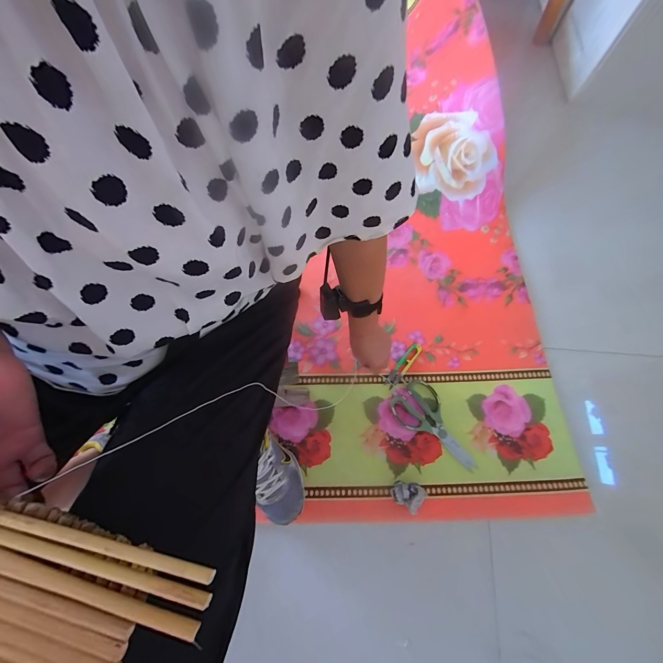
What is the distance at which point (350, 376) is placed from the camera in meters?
0.660

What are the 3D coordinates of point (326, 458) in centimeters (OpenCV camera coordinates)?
(-1.0, 26.3, 61.2)

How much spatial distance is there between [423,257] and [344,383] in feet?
1.298

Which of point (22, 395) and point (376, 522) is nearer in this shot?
point (22, 395)

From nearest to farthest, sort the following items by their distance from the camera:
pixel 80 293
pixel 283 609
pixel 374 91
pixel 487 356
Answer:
pixel 374 91 → pixel 80 293 → pixel 283 609 → pixel 487 356

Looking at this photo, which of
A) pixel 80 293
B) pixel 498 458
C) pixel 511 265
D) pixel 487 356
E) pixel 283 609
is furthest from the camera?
pixel 511 265

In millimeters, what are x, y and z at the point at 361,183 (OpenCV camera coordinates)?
(25, -121, 241)

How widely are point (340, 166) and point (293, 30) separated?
0.089 m

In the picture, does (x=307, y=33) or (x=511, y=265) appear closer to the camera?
(x=307, y=33)

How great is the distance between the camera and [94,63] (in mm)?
120

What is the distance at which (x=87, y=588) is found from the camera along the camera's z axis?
0.489 feet

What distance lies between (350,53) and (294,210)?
10.9 cm

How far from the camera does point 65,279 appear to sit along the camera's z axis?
192 mm

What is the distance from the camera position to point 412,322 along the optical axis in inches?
28.21

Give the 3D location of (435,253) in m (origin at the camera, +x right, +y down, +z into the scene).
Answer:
(0.275, -0.206, 0.775)

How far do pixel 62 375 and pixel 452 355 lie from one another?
67.3 cm

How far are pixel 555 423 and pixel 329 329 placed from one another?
1.725 feet

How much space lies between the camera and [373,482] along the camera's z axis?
1.938ft

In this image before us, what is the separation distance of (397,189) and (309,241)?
0.095m

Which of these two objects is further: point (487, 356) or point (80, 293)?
point (487, 356)

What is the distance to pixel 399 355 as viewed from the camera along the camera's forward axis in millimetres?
681

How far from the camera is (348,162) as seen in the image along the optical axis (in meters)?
0.226

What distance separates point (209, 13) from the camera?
0.123 meters
